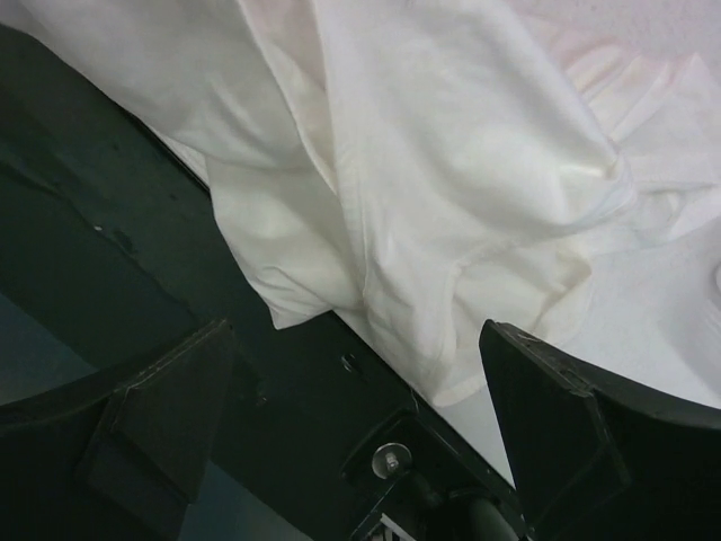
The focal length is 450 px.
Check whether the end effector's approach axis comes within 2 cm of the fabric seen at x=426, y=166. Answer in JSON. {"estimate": false}
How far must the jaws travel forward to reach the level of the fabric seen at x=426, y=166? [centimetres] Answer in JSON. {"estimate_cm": 10.5}
